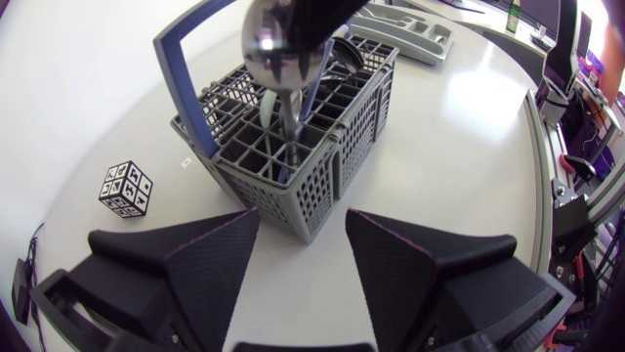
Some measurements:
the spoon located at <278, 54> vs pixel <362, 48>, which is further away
pixel <362, 48>
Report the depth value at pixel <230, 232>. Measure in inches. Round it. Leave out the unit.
3
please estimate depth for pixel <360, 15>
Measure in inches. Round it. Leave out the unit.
22
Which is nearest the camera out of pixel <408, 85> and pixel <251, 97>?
pixel <251, 97>
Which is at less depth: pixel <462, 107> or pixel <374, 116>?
pixel <374, 116>
